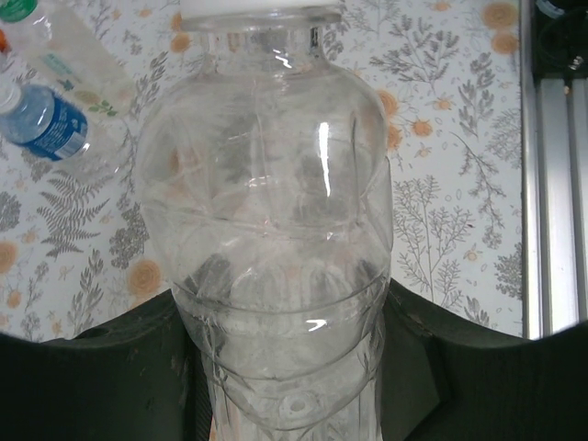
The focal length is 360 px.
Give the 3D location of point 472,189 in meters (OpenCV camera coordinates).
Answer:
(0.185, -0.032, 0.364)

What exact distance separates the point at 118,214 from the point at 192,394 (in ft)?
1.231

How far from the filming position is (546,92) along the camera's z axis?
0.382 metres

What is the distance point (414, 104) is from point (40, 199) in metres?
0.468

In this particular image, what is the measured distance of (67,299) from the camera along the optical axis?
1.320 ft

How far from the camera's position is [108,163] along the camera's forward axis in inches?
16.68

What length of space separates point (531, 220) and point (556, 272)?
0.173 feet

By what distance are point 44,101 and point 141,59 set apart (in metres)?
0.195

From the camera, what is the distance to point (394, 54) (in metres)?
0.426

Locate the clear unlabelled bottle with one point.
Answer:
(271, 202)

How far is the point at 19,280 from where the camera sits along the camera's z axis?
42.0cm

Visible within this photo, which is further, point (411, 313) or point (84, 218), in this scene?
point (84, 218)

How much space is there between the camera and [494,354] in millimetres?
43

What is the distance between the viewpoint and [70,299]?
40.2 centimetres

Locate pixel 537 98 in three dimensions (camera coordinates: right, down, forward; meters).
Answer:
(0.265, -0.131, 0.382)

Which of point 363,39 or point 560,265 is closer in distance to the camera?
point 560,265

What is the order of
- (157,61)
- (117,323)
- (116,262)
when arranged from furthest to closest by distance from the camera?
(157,61) → (116,262) → (117,323)

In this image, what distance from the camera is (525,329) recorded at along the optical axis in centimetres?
32.0
